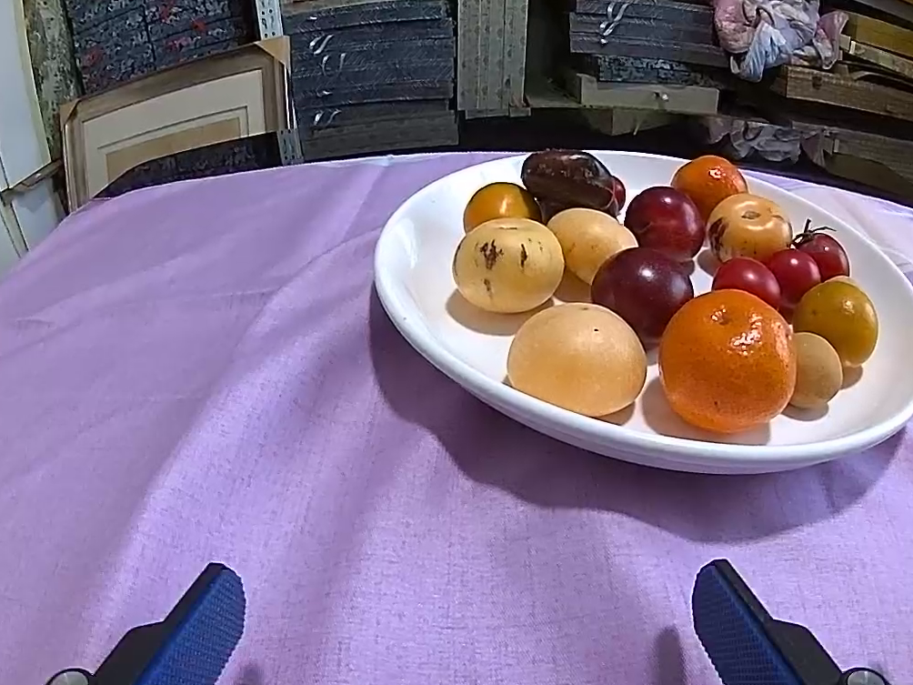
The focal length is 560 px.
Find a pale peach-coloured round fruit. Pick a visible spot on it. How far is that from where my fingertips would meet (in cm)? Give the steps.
Where the fingertips would meet: at (468, 555), depth ≈ 13.1 cm
Pale peach-coloured round fruit: at (576, 357), depth ≈ 17.3 cm
Ahead = object depth − fingertip depth = 17.3 − 13.1 = 4.2 cm
Right of the fingertips ≈ 3.4 cm
Down from the fingertips ≈ -5.1 cm
Distance = √(ahead² + right² + down²) = √(4.2² + 3.4² + (-5.1)²) = 7.4 cm
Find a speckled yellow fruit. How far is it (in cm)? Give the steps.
Pixel: (508, 266)
Edges: (452, 266), (564, 266)
Span in pixels = 564 − 452 = 112 px
True span ≈ 4.5 cm
Distance from the camera = focal length × true span / span in pixels = 560 × 4.5 / 112 = 22.5 cm
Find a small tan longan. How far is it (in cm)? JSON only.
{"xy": [814, 369], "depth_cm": 17.8}
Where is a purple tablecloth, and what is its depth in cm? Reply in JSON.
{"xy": [195, 426], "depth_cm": 17.8}
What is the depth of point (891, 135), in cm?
104.8
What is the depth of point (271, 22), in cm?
103.4
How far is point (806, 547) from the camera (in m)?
0.157
